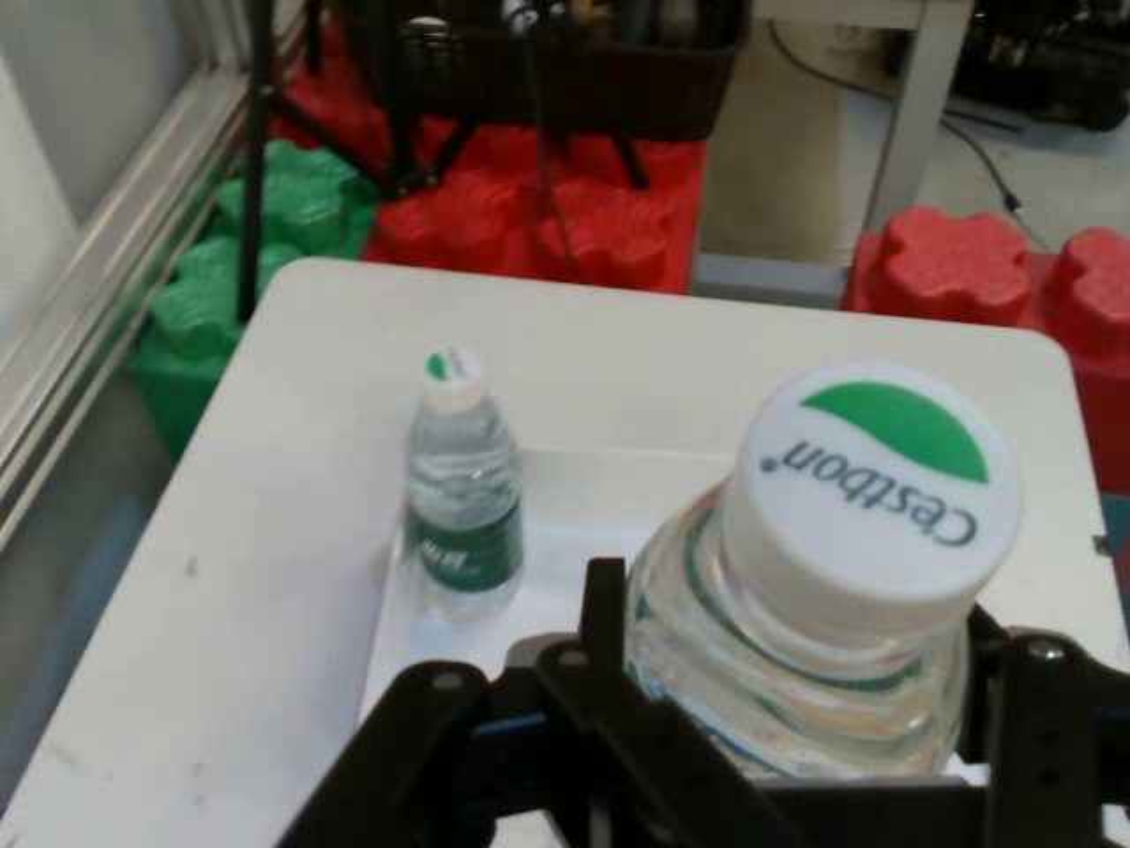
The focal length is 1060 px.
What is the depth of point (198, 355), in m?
0.907
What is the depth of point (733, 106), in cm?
200.2
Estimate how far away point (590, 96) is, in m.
0.990
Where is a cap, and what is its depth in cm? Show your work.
Location: (452, 380)
Endpoints: (446, 346), (458, 413)
Apparent size = √((458 − 446)² + (413 − 346)²) = 68 px
Physical size ≈ 3.3 cm
Distance from the camera = focal length × physical size / apparent size = 1060 × 3.3 / 68 = 51.4 cm
